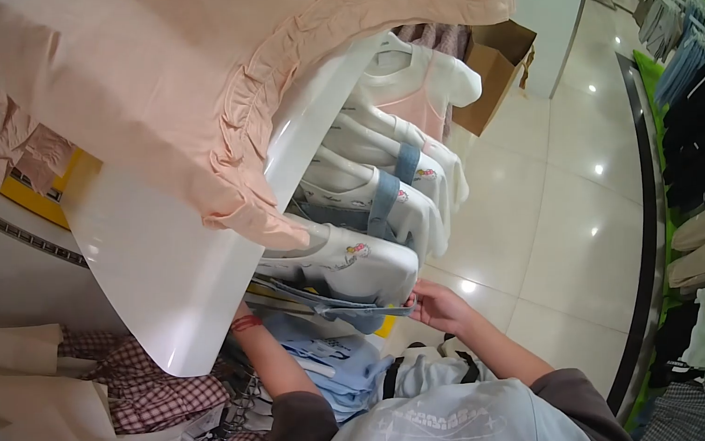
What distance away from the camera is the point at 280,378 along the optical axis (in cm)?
37.3

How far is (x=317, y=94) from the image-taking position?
172 mm

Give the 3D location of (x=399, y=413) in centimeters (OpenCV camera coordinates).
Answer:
(5.1, 21.0, 25.8)

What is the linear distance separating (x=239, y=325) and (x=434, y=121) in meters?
0.59

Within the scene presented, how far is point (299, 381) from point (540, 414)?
1.096ft

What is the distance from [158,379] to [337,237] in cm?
37.6

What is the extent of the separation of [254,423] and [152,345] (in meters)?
0.48

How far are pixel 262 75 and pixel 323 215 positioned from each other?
41.2 cm

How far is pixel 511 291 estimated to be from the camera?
1180 millimetres

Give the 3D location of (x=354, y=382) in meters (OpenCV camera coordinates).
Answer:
(0.006, 0.338, 0.531)

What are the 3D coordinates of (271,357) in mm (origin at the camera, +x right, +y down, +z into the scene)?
(-122, 208, 387)

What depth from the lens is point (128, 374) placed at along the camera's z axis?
287 mm

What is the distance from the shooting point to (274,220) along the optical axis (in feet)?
0.29

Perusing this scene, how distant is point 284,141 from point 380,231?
37.3 centimetres

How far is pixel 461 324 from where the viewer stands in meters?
0.39

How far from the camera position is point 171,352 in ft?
0.42

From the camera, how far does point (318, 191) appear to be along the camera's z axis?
1.545ft

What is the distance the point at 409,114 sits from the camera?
60.2cm
